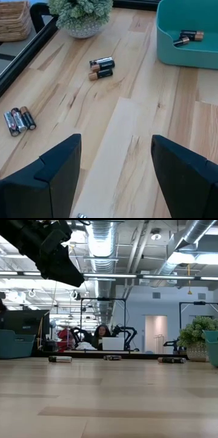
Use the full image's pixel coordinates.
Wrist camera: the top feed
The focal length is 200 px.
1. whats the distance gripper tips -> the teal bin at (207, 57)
33.4 centimetres
